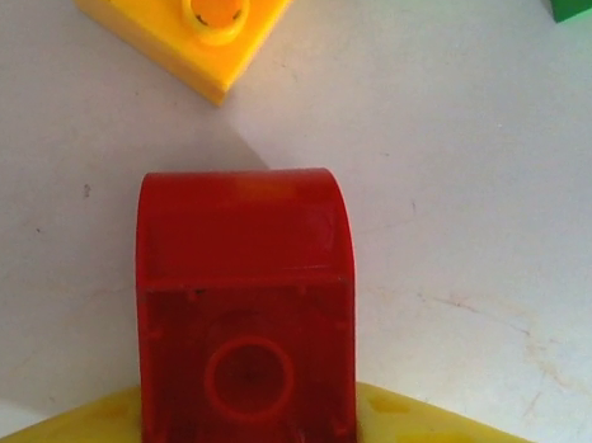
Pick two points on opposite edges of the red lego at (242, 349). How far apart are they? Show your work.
True size ≈ 3.1 cm
Edges: (139, 352), (354, 346)
Size in the image = √((354 − 139)² + (352 − 346)²) = 215 px
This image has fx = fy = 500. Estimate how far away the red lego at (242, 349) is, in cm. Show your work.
Depth = focal length × true size / size in the image = 500 × 3.1 / 215 = 7.2 cm
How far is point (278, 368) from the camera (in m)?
0.073
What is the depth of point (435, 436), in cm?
7.1
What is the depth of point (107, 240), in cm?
9.2
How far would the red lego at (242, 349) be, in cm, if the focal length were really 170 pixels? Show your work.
Depth = focal length × true size / size in the image = 170 × 3.1 / 215 = 2.5 cm
